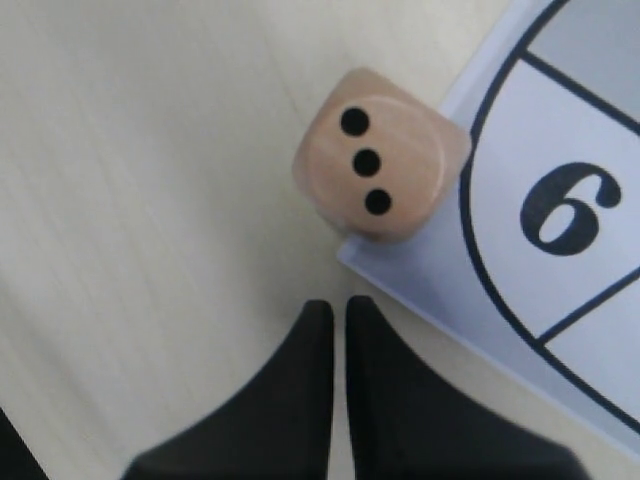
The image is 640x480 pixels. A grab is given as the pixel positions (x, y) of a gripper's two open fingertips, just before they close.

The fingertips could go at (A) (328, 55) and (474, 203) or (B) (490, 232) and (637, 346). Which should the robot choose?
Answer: A

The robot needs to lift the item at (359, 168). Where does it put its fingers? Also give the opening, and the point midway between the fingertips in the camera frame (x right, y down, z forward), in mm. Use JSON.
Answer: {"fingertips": [[282, 95], [471, 218]], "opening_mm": 54, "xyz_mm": [14, -15, 118]}

